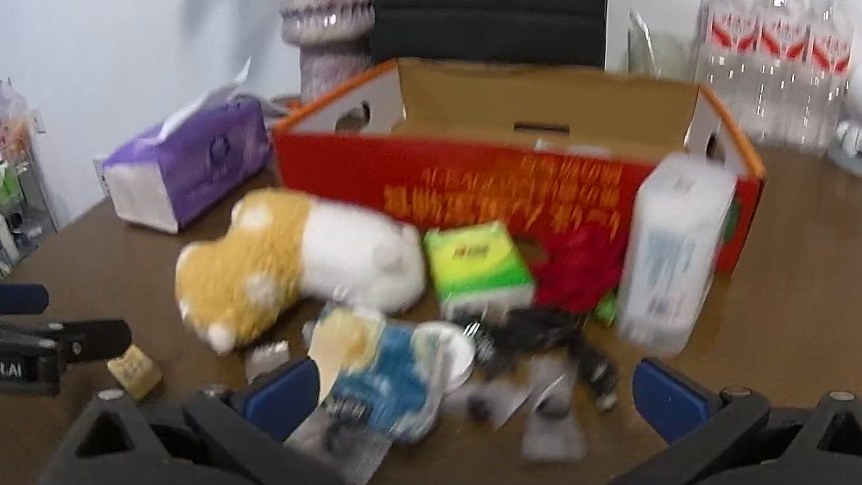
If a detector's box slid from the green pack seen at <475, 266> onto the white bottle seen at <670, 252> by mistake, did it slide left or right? Right.
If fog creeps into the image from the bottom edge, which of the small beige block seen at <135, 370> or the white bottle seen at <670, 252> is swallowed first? The small beige block.
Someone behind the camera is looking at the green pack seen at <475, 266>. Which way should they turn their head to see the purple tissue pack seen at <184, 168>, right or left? Left.
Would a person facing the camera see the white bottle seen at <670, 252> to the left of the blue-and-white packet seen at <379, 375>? Yes.
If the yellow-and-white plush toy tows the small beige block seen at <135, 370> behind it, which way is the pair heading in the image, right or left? Right.
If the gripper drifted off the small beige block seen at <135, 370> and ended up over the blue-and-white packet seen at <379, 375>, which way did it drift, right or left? Right.
